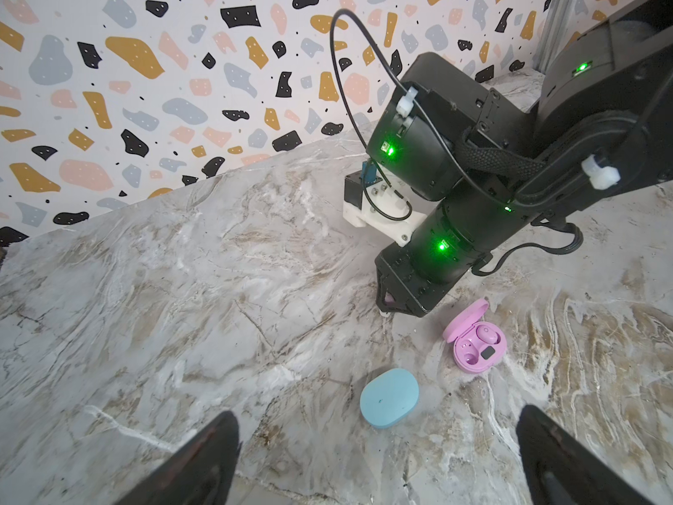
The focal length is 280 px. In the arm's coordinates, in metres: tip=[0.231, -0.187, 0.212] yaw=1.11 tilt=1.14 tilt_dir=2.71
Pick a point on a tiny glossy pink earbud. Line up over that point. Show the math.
Tiny glossy pink earbud: pixel (487, 335)
Spot straight below the gripper: (388, 479)
Offset right in the picture: about 0.110 m
Offset up in the picture: about 0.111 m
Picture right, in the arm's axes = (cos(yaw), sin(yaw)) = (cos(1.11), sin(1.11)) = (0.445, 0.896)
Picture up, in the arm's axes = (-sin(yaw), cos(yaw)) = (-0.896, 0.445)
Move = offset right * picture right + offset up * picture up = 0.110 * (0.445, 0.896) + 0.111 * (-0.896, 0.445) = (-0.051, 0.148) m
Target = tip + move = (0.231, -0.187) + (-0.051, 0.148) = (0.180, -0.039) m
Length of the move = sqrt((-0.051)^2 + 0.148^2) = 0.157 m
Already lined up (within 0.02 m)? 0.157 >= 0.02, so no
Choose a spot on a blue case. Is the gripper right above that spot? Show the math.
Blue case: pixel (388, 398)
Spot straight below the gripper: (388, 479)
Offset right in the picture: about 0.003 m
Offset up in the picture: about 0.056 m
Picture right, in the arm's axes = (cos(yaw), sin(yaw)) = (cos(1.11), sin(1.11)) = (0.445, 0.896)
Picture up, in the arm's axes = (-sin(yaw), cos(yaw)) = (-0.896, 0.445)
Move = offset right * picture right + offset up * picture up = 0.003 * (0.445, 0.896) + 0.056 * (-0.896, 0.445) = (-0.049, 0.028) m
Target = tip + move = (0.231, -0.187) + (-0.049, 0.028) = (0.182, -0.159) m
Length of the move = sqrt((-0.049)^2 + 0.028^2) = 0.056 m
Lined up (within 0.02 m)? 0.056 >= 0.02, so no
